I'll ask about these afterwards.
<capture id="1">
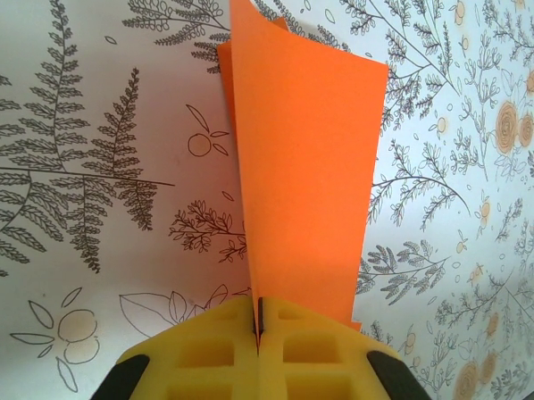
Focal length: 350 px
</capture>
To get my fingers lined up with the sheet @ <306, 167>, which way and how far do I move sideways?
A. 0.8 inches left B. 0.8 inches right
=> B.
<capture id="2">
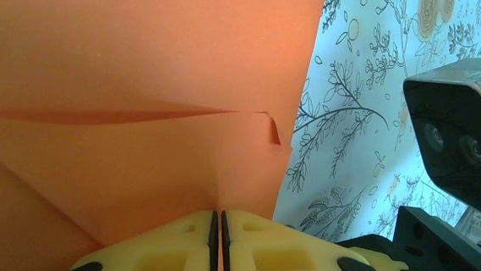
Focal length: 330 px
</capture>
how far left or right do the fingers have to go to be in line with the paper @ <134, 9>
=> 0.7 inches left
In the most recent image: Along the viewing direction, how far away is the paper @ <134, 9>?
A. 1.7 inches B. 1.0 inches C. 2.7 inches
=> C.
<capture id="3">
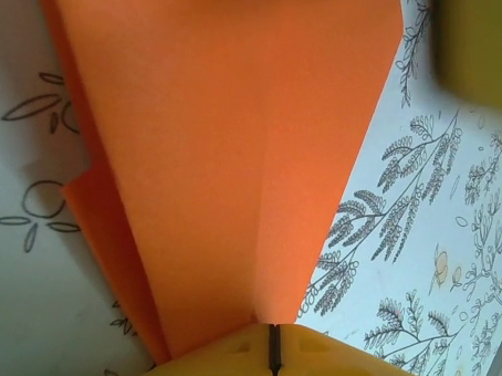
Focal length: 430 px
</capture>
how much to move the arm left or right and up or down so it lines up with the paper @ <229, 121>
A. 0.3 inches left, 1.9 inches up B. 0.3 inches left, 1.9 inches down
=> A.
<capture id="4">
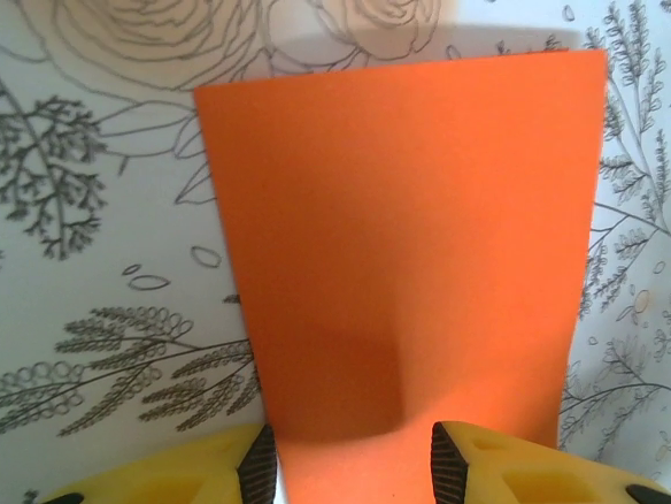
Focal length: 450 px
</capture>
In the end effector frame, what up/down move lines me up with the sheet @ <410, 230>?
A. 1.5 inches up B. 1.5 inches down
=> A.
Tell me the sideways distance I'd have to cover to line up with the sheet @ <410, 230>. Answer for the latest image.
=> 0.5 inches right
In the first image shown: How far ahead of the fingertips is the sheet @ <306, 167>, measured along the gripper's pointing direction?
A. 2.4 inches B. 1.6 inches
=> A.
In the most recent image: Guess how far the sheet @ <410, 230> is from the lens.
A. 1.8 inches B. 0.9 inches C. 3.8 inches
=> C.
